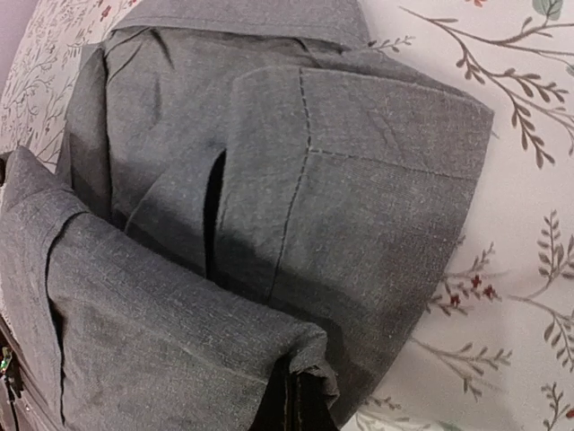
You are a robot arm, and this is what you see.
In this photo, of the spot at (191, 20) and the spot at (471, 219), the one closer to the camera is the spot at (471, 219).
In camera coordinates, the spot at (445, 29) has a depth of 0.10 metres.
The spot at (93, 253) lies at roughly 0.10 metres from the camera.
